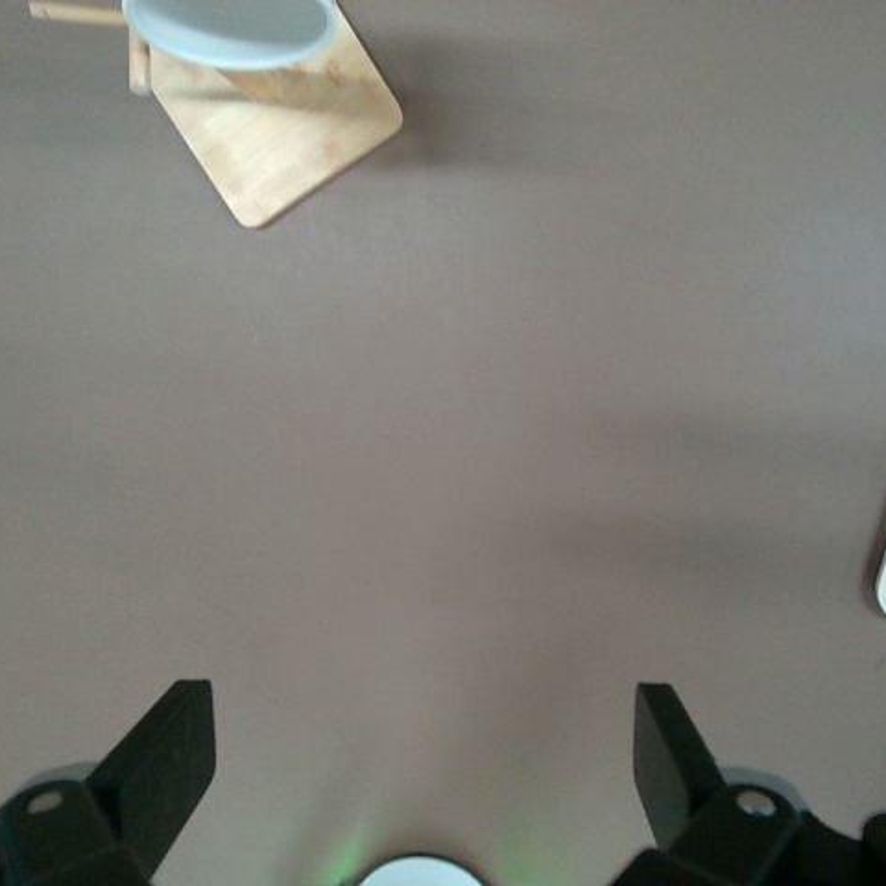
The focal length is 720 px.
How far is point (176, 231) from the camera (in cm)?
60.0
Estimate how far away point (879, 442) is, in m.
0.604
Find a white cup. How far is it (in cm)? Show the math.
Position in the image: (231, 35)
Endpoints: (139, 35), (333, 35)
Size in pixels = 333 - 139 = 194 px
Physical size ≈ 9.2 cm
Depth = focal length * physical size / size in pixels = 720 * 9.2 / 194 = 34.1 cm
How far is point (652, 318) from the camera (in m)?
0.595
